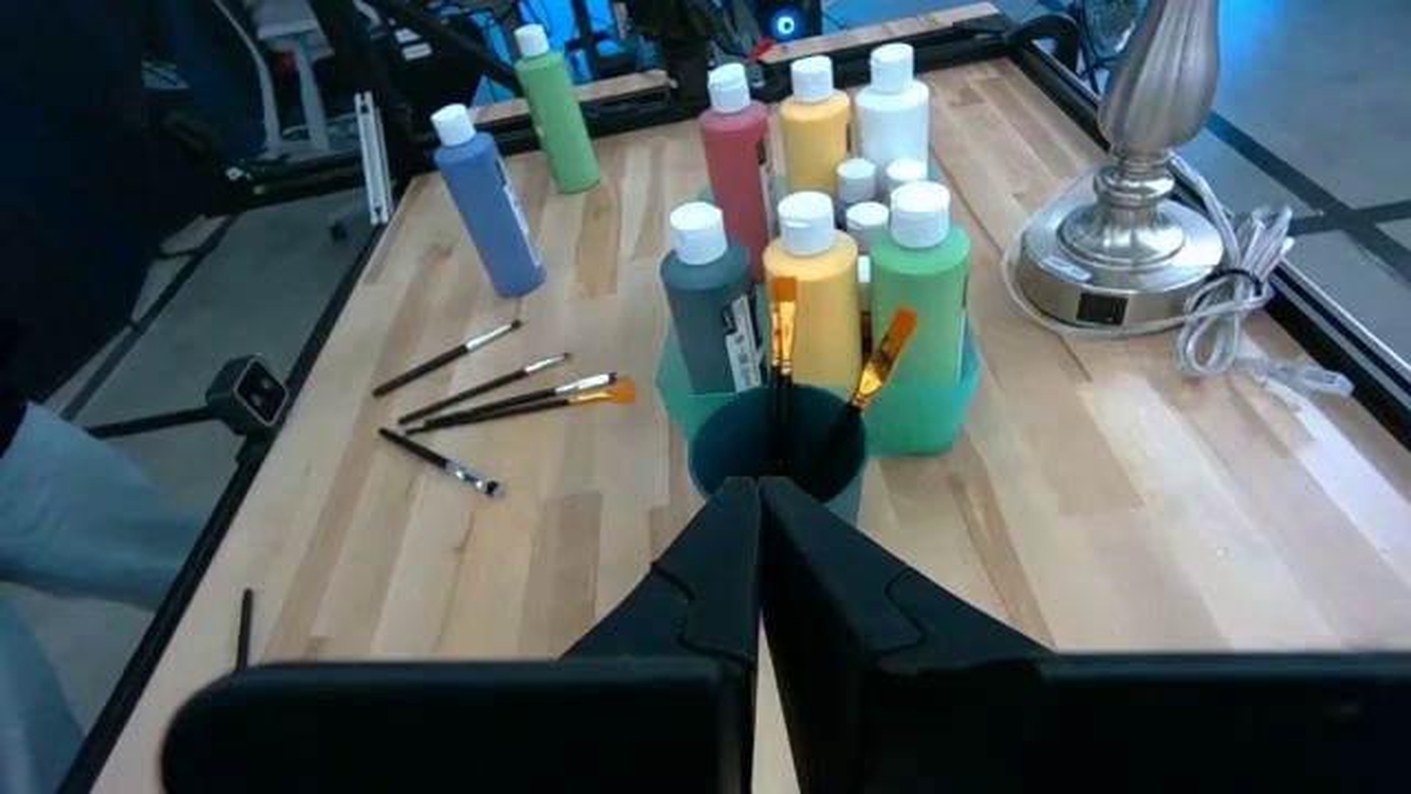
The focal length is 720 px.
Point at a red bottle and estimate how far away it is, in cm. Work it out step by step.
Position in the image: (737, 117)
Endpoints: (707, 176), (771, 168)
Span in pixels = √((771 − 707)² + (176 − 168)²) = 64 px
Actual span ≈ 4.7 cm
Depth = focal length × actual span ÷ span in pixels = 720 × 4.7 ÷ 64 = 52.9 cm
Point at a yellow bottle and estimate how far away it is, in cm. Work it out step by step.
Position in the image: (816, 111)
Endpoints: (783, 125), (847, 125)
Span in pixels = 847 − 783 = 64 px
Actual span ≈ 4.4 cm
Depth = focal length × actual span ÷ span in pixels = 720 × 4.4 ÷ 64 = 49.5 cm
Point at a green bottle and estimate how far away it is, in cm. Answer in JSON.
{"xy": [922, 250], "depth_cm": 34.9}
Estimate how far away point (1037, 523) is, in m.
0.391
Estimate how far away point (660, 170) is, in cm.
77.4
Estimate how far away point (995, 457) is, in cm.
42.7
